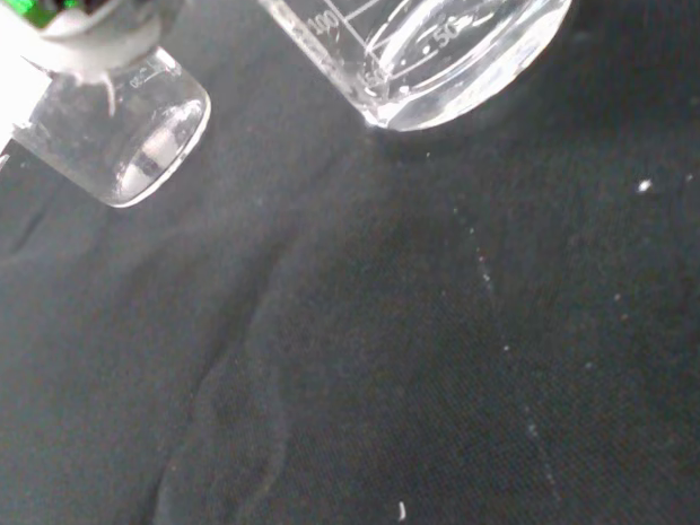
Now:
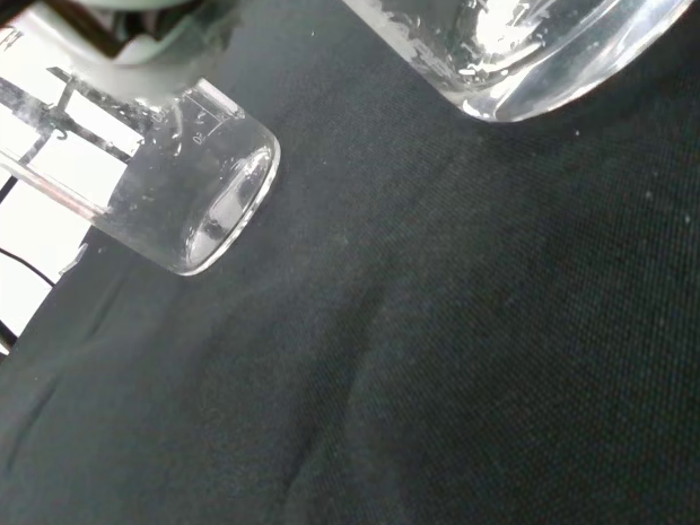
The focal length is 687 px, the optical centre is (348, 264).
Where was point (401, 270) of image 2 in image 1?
[298, 234]
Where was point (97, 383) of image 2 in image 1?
[27, 292]
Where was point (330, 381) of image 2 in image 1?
[237, 310]
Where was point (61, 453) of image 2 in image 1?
out of view
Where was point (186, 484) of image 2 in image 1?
[116, 379]
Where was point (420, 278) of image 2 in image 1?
[311, 242]
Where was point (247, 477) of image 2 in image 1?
[168, 375]
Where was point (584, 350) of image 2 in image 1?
[401, 305]
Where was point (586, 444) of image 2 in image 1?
[391, 362]
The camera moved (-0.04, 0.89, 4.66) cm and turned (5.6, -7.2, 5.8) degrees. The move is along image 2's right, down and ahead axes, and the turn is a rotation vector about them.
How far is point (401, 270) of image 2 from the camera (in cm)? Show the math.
In image 1: (298, 234)
Lens distortion: small
Corrected for the turn = (298, 234) rotated by (-5.6, 7.2, -5.8) degrees = (385, 302)
Disparity in y = 302 - 270 = 32 px
Pixels from centre = 302 - 264 = 38 px
Depth = (focal length * move down - pixels from centre * move ahead) / disparity = (687 * 0.89 - 38 * 4.66) / 32 = (611.43 - 177.08) / 32 = 434.35 / 32 = 13.6 cm
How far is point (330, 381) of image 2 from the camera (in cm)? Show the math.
In image 1: (237, 310)
Lens distortion: small
Corrected for the turn = (237, 310) rotated by (-5.6, 7.2, -5.8) degrees = (332, 384)
Disparity in y = 384 - 381 = 3 px, too small to triangulate
Estimated depth: about 13.1 cm
